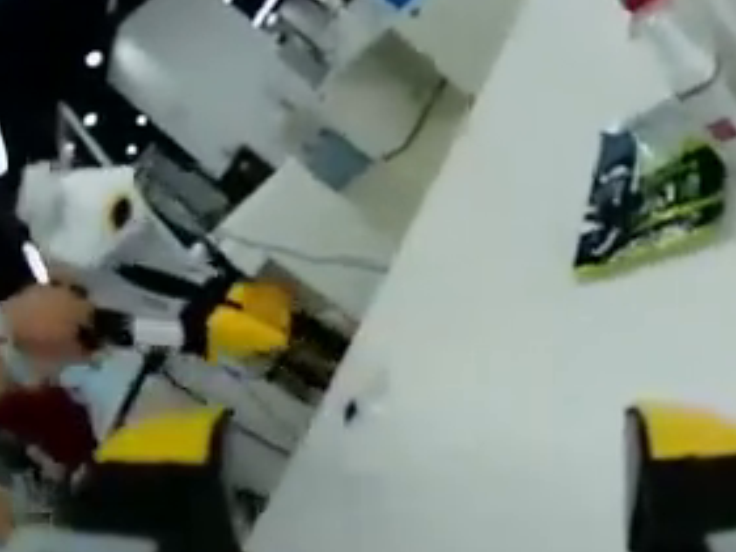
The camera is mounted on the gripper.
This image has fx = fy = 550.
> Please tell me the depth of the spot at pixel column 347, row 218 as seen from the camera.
2221 mm
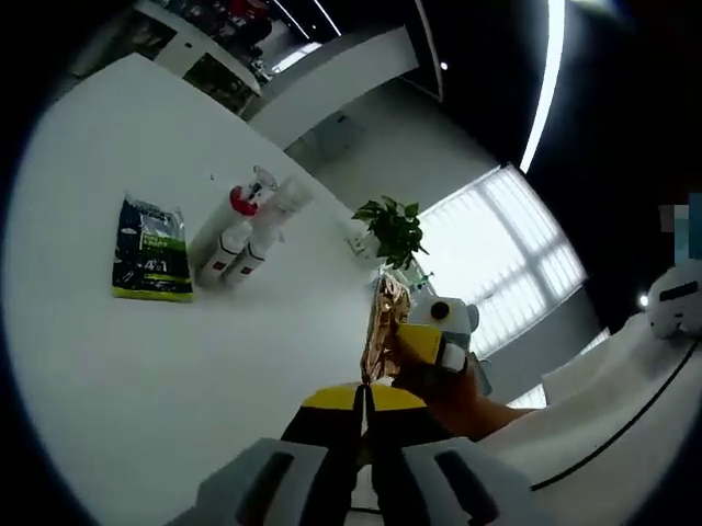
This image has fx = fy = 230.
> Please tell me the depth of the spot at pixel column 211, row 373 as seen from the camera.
214 mm
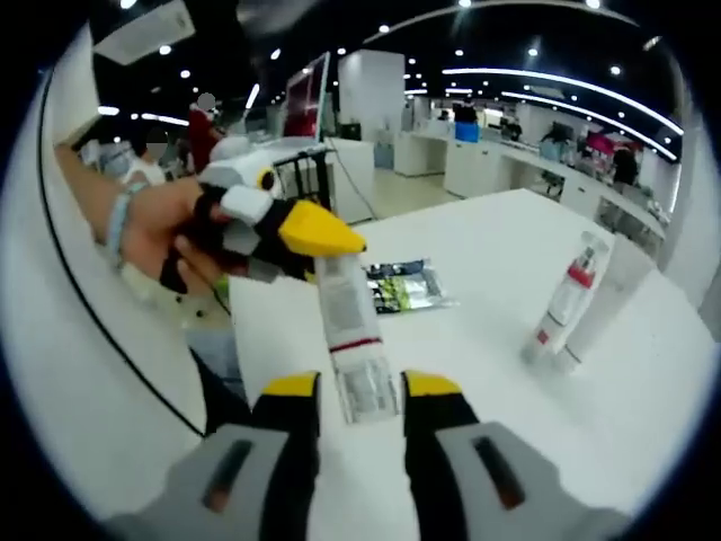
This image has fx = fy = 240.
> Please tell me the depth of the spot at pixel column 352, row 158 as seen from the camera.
1851 mm
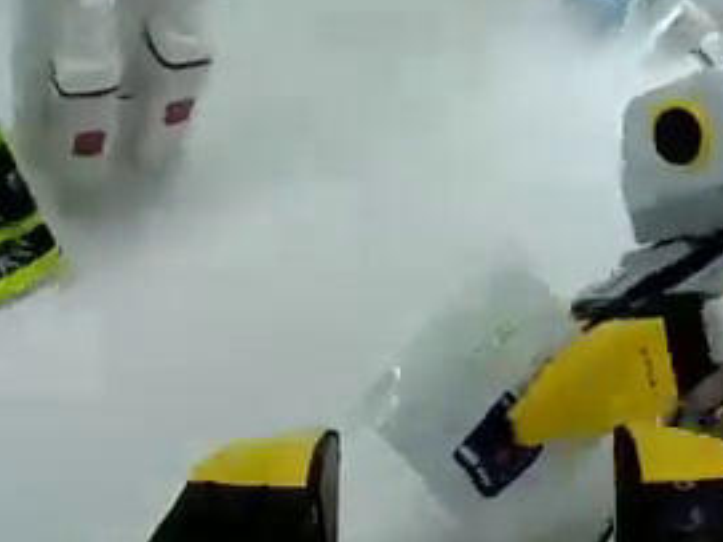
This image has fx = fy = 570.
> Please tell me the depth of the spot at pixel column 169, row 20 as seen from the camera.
218 mm
